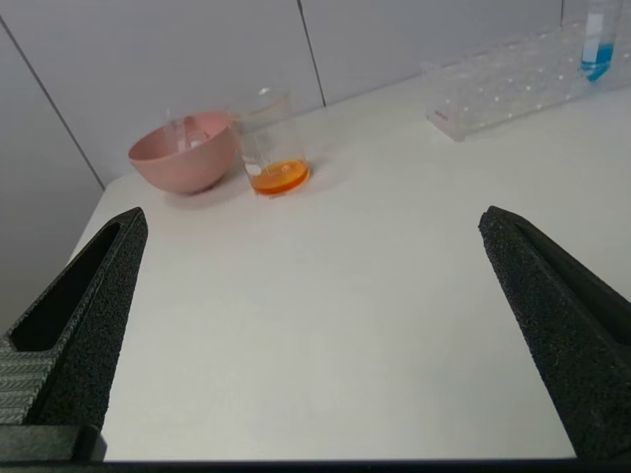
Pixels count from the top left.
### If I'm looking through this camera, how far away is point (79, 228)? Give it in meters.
0.750

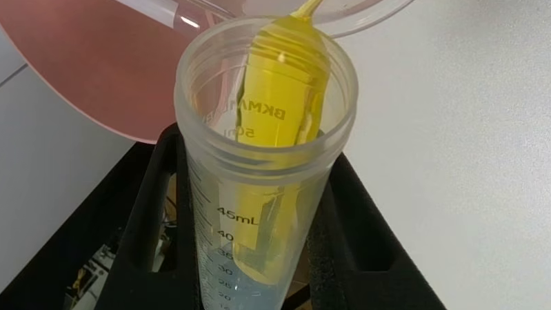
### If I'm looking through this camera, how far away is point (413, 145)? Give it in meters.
0.267

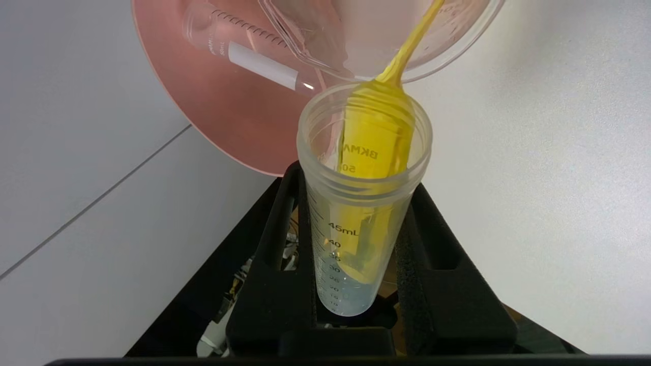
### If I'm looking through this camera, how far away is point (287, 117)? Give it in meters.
0.267

